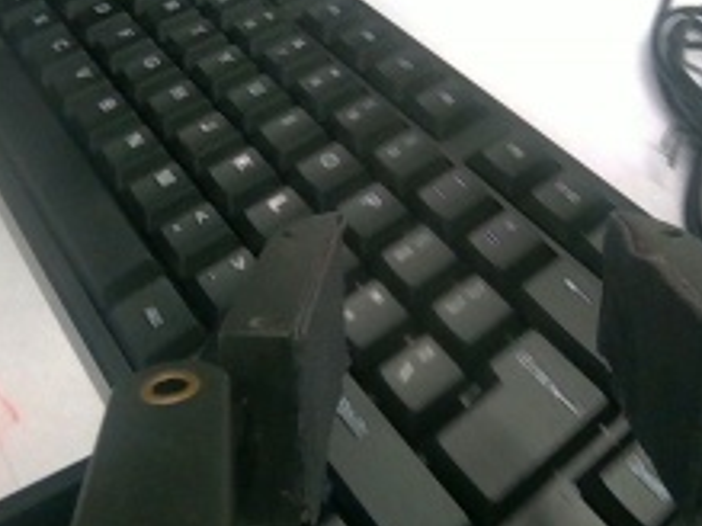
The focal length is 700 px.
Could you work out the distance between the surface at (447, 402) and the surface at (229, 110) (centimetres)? 11.1 cm.
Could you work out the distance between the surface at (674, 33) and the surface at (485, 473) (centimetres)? 17.7 cm.
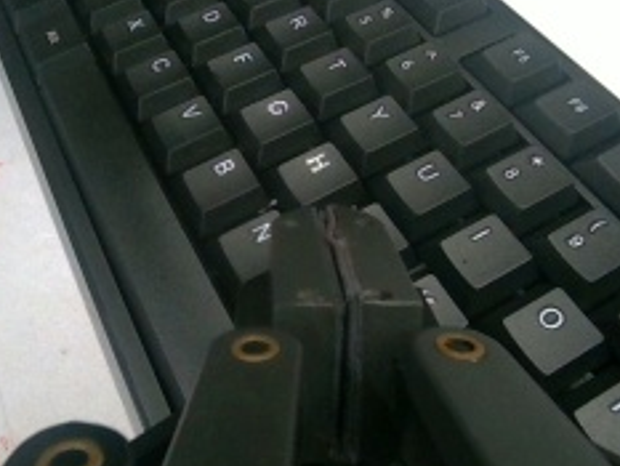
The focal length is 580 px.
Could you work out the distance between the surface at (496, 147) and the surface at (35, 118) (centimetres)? 11.2 cm.
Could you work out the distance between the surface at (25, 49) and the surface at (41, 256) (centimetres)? 5.8 cm.
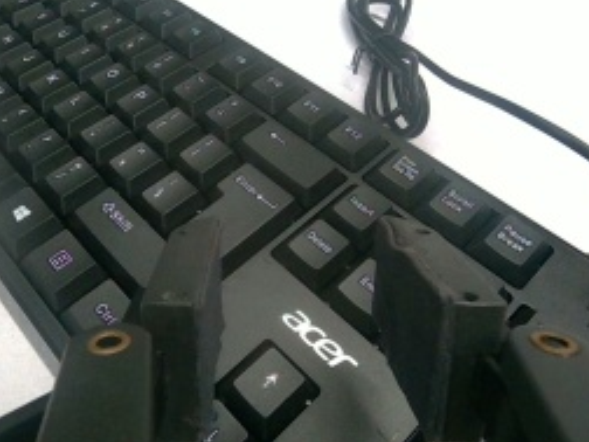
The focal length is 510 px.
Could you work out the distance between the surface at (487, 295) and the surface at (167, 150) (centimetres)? 12.2 cm.
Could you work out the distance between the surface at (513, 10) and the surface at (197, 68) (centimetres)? 17.3 cm.
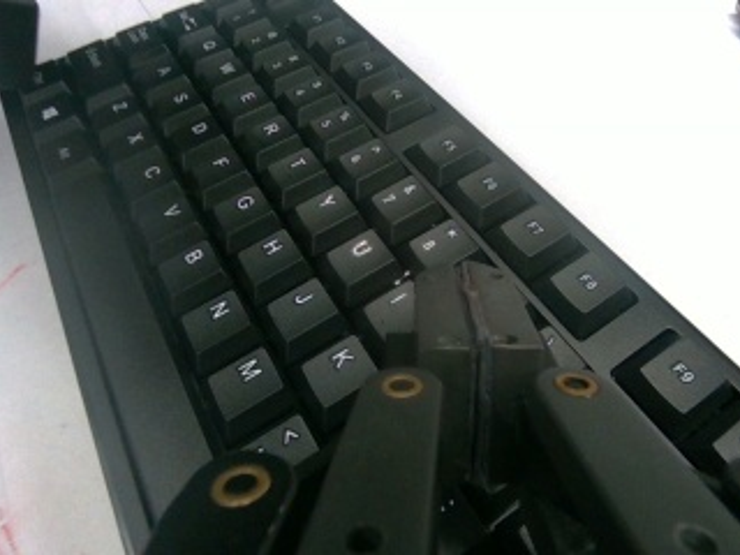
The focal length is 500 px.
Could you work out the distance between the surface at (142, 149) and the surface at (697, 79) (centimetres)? 20.0 cm.
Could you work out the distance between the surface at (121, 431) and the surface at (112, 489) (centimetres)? 1.2 cm.
